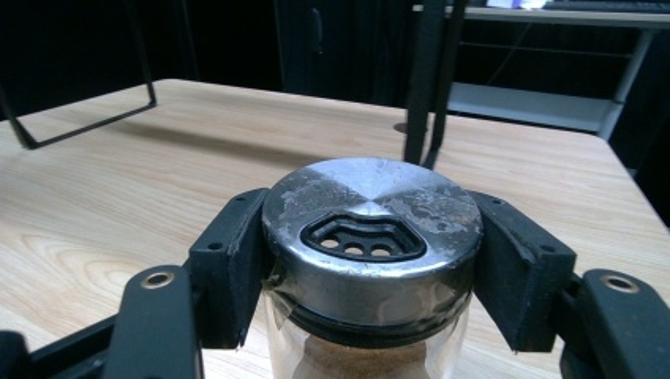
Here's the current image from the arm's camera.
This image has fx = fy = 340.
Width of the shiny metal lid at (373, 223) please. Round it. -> About 5 cm.
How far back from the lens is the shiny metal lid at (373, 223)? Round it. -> The depth is 8 cm.
